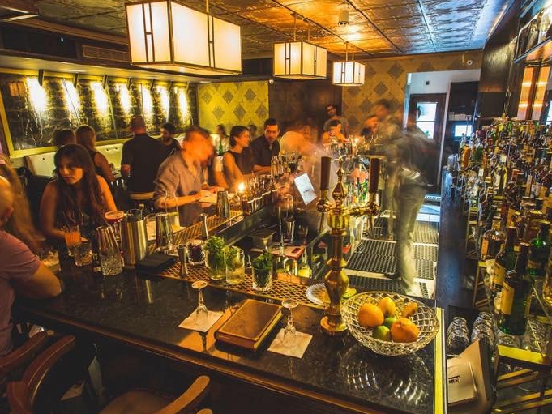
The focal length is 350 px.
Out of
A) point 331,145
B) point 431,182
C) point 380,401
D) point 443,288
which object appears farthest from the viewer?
point 431,182

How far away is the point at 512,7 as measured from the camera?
424 centimetres

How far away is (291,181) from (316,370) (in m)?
2.63

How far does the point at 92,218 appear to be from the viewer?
3.03 meters

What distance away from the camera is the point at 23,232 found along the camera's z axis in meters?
2.33

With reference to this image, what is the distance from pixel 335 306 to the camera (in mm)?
1512

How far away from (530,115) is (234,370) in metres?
4.84

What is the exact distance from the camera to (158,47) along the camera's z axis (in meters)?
2.13

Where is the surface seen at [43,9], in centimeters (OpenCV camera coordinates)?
(-274, -232, 420)

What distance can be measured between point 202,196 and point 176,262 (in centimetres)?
146

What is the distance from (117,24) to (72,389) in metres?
4.76

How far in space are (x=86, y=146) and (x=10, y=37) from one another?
174 centimetres

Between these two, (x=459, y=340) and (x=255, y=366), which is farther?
(x=459, y=340)

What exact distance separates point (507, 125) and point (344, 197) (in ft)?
13.3

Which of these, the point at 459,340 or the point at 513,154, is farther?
the point at 513,154

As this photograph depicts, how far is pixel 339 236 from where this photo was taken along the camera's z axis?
1.44 metres

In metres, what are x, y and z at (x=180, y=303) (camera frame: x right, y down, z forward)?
(-0.49, 0.50, 1.80)

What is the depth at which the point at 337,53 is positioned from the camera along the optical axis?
777 centimetres

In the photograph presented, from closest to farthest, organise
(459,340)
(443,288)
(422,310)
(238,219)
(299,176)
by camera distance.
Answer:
(422,310) < (459,340) < (443,288) < (238,219) < (299,176)

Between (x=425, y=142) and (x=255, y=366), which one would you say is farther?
(x=425, y=142)

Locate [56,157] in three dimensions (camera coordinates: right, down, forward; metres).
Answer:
(-1.82, -0.41, 2.93)

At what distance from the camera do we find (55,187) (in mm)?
2949

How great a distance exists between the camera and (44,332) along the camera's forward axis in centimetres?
159
